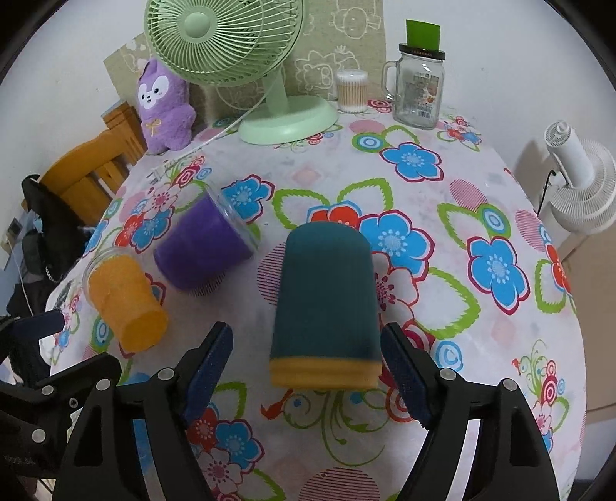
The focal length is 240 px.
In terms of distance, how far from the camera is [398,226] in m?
0.213

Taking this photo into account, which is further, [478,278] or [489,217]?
[489,217]

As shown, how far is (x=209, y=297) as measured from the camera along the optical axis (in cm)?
20.2

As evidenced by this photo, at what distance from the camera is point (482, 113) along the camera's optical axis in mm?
355

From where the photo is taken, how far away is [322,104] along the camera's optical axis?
34.0 cm

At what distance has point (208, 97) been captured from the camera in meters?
0.384

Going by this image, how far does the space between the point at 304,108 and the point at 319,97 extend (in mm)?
56

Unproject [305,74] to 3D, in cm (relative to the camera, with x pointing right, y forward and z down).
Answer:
(-0.2, 35.4, -36.7)

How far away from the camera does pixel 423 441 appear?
0.117 metres

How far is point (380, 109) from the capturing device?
352 millimetres

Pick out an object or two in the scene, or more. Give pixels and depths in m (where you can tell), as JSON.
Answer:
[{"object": "orange felt-covered clear plastic cup", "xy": [123, 301]}, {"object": "flower-patterned tablecloth", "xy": [442, 239], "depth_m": 0.198}, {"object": "mint-green desk fan", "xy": [246, 58]}, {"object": "purple felt-covered clear plastic cup", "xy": [203, 247]}]

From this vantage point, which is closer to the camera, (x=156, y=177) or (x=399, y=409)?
(x=399, y=409)

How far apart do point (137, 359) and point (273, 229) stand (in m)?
0.194

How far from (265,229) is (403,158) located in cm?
19.8

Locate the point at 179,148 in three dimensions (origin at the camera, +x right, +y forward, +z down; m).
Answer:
(-0.249, 0.377, -0.227)

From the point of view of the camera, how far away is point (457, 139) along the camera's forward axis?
0.940ft

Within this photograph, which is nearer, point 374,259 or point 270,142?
point 374,259

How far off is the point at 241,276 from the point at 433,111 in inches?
14.09
